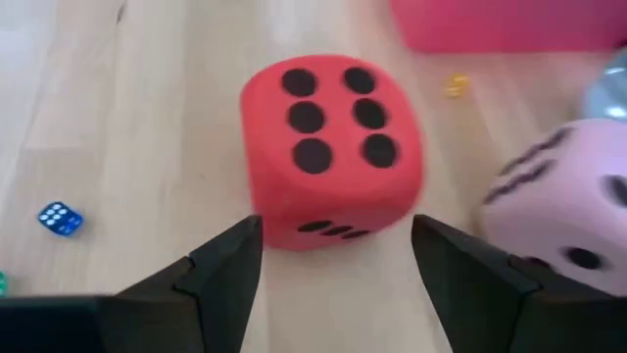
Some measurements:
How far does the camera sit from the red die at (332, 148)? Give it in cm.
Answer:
~14 cm
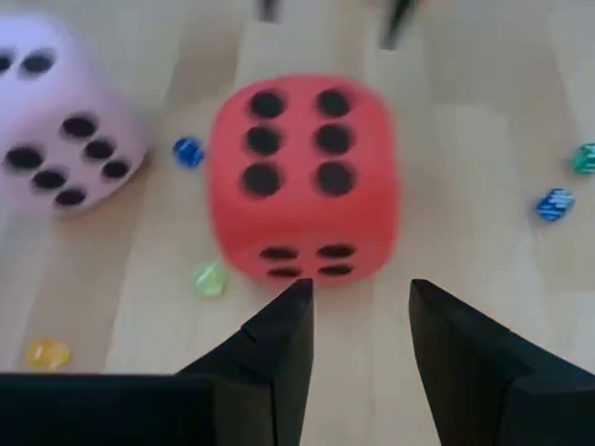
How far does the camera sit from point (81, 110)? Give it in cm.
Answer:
~20 cm
